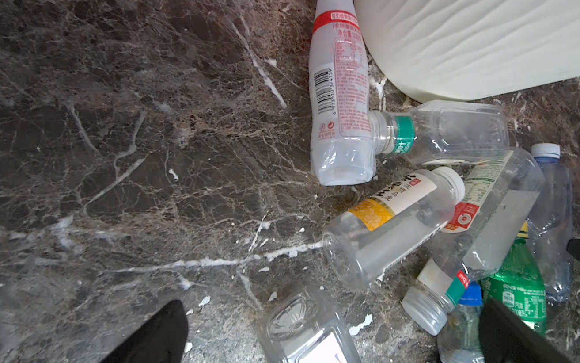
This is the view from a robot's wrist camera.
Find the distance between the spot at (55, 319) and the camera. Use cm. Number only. 22.7
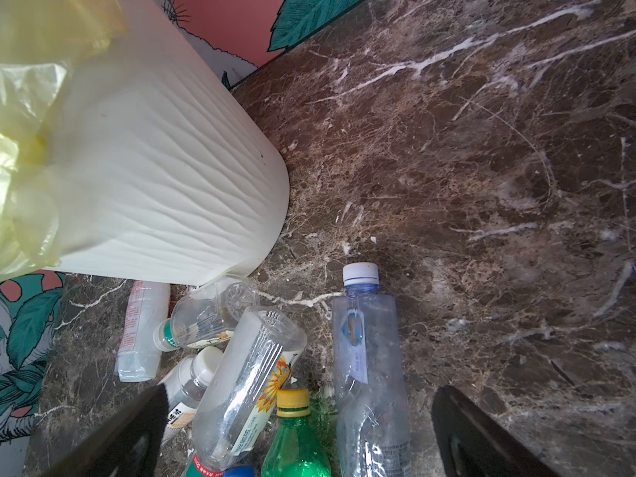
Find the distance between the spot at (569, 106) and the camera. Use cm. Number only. 24.6
